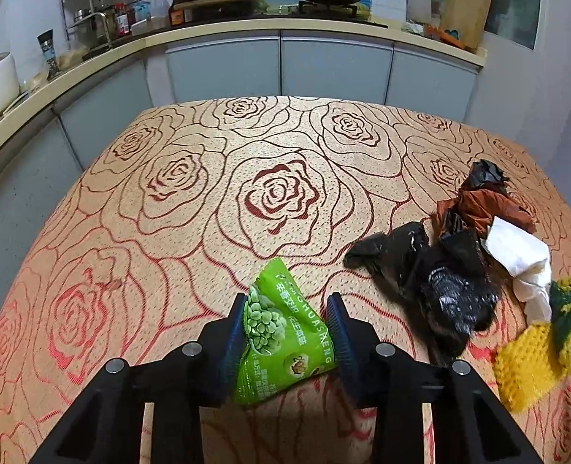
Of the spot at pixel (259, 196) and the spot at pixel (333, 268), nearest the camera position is the spot at pixel (333, 268).
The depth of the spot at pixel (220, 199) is 191 mm.
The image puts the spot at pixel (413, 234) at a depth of 115 mm.
